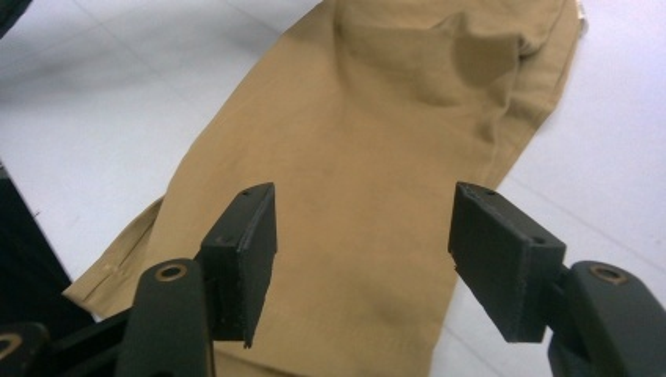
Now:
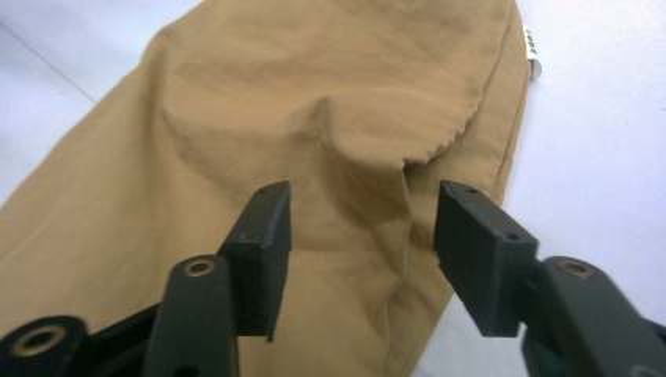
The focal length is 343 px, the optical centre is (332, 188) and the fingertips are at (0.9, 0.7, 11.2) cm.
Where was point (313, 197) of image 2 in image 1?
[446, 71]
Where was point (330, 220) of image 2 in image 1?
[456, 86]
